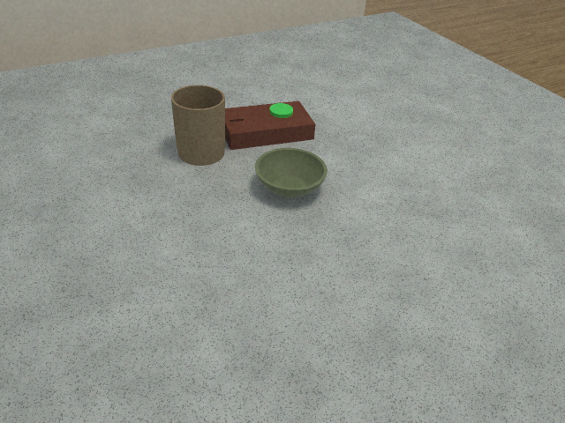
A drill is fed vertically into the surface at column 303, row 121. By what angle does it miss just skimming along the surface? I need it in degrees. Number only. 88
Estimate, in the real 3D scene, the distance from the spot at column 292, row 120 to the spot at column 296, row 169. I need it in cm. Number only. 11.1
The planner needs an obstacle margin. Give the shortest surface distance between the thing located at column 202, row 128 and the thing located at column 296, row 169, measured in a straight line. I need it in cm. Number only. 6.8
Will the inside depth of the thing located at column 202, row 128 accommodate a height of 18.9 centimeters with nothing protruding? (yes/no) no
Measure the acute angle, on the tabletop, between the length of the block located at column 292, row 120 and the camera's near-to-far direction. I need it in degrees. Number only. 69
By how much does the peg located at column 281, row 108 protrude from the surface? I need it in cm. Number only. 0.6
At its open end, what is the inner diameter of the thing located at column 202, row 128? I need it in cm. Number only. 6.8
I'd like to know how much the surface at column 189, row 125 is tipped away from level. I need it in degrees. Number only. 89
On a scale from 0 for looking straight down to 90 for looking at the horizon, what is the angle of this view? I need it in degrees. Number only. 50
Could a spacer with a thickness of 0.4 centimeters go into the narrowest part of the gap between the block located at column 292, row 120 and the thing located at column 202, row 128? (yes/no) yes
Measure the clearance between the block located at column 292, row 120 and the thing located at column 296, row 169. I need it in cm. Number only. 6.2
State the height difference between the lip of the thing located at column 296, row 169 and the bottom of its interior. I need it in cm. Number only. 3.1
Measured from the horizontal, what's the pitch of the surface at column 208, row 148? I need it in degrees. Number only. 88
